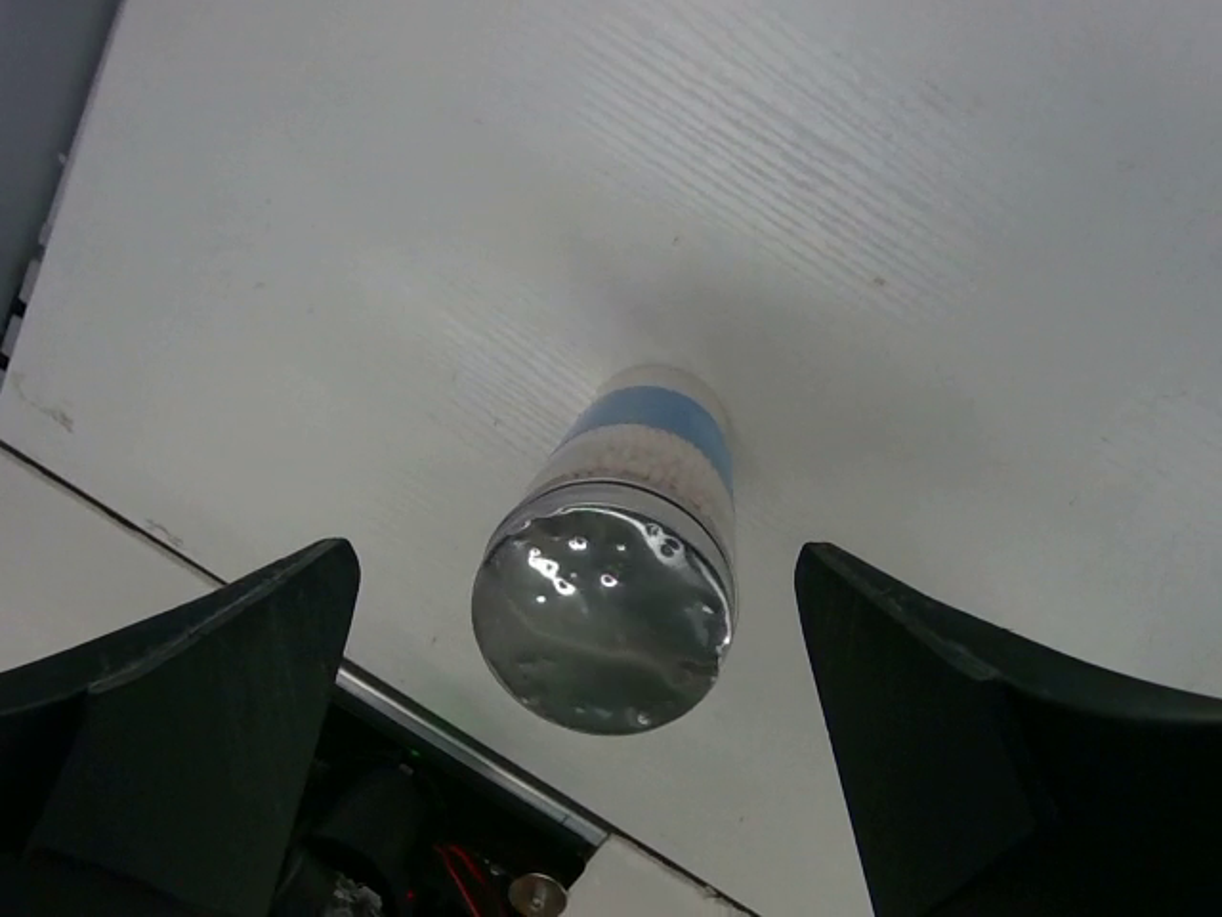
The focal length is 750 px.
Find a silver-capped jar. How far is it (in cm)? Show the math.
Position in the image: (604, 616)
Opposite edges: (485, 555), (731, 547)
Size in pixels = sqrt((731 - 485)^2 + (555 - 547)^2) = 246 px
Physical size: about 5.3 cm
Depth = focal length * physical size / size in pixels = 750 * 5.3 / 246 = 16.2 cm
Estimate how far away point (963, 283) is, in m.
0.26
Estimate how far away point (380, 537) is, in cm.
32.7
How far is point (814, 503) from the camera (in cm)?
29.4
